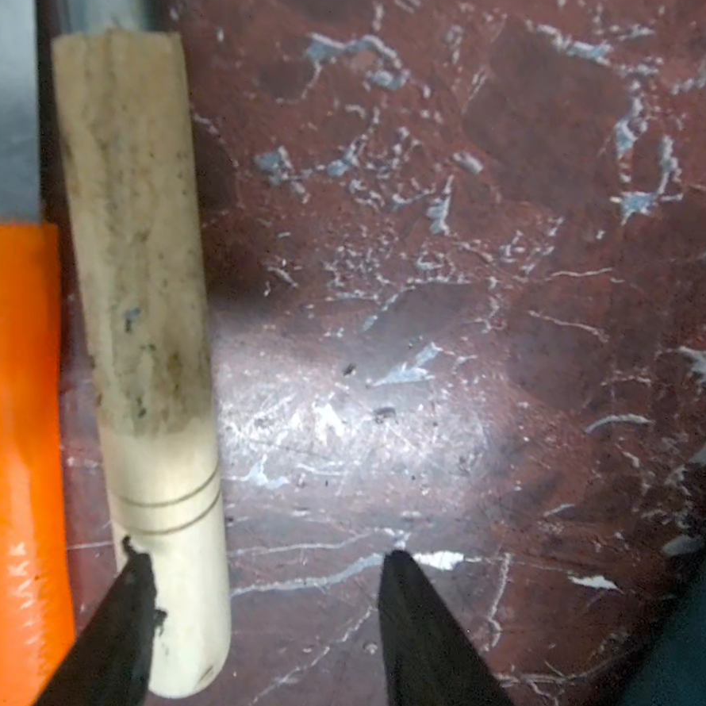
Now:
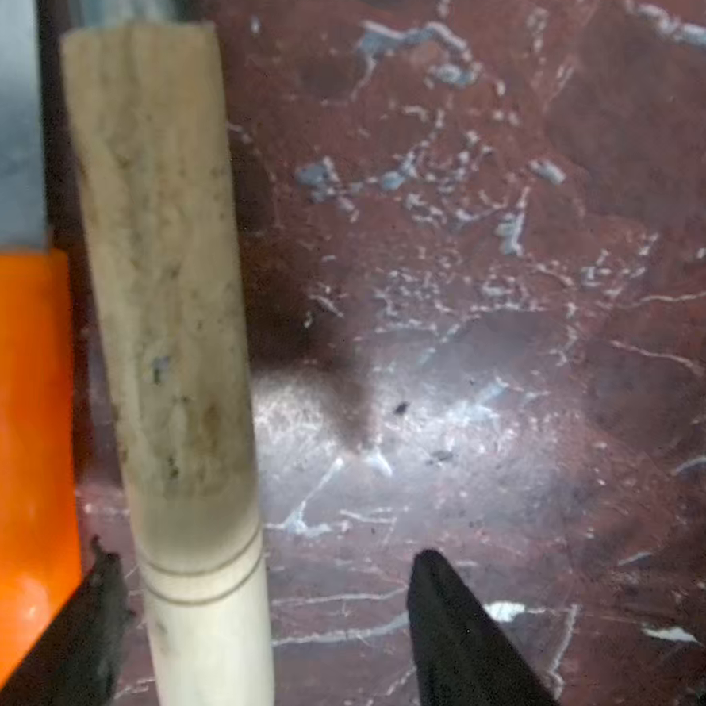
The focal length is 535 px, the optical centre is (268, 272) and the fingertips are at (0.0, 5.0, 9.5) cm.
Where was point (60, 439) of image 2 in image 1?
[48, 393]
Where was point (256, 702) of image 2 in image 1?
[214, 631]
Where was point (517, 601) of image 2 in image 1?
[456, 550]
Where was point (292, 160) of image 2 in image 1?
[252, 149]
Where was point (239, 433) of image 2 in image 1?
[199, 381]
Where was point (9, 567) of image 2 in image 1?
[1, 505]
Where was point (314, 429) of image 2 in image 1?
[273, 388]
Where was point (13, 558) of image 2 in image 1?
[5, 497]
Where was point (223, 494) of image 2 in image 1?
[184, 434]
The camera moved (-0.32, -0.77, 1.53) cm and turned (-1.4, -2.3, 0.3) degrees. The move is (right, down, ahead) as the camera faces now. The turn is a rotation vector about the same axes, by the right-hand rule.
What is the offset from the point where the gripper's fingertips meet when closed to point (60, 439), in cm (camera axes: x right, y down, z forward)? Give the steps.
Match in image 1: (48, 393)
Lens distortion: small
Corrected for the turn = (48, 393) rotated by (1.4, 2.3, -0.3) degrees = (74, 379)
Parallax in y = 379 - 439 = -60 px
Pixels from centre = 379 - 272 = 107 px
Depth = (focal length · move down - pixels from centre · move ahead) / parallax = (535 · (-0.77) - 107 · 1.53) / (-60) = (-411.95 - 163.71) / (-60) = -575.66 / (-60) = 9.6 cm
Right of the camera ≈ -3.7 cm
Down from the camera ≈ 2.8 cm
From the fingertips = (right, down, depth) - fingertips = (-3.7, 2.8, 9.6) - (0.0, 5.0, 9.5) = (-3.7, -2.2, 0.1) cm
Between the fingers? no
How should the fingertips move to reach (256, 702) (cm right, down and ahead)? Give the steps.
Match in image 1: (214, 631)
Lens distortion: small
Corrected for the turn = (214, 631) rotated by (1.4, 2.3, -0.3) degrees = (238, 611)
Parallax in y = 611 - 702 = -91 px
Pixels from centre = 611 - 272 = 339 px
Depth = (focal length · move down - pixels from centre · move ahead) / parallax = (535 · (-0.77) - 339 · 1.53) / (-91) = (-411.95 - 518.67) / (-91) = -930.62 / (-91) = 10.2 cm
Right of the camera ≈ -0.2 cm
Down from the camera ≈ 7.7 cm
From the fingertips = (right, down, depth) - fingertips = (-0.2, 7.7, 10.2) - (0.0, 5.0, 9.5) = (-0.2, 2.7, 0.7) cm
Between the fingers? no
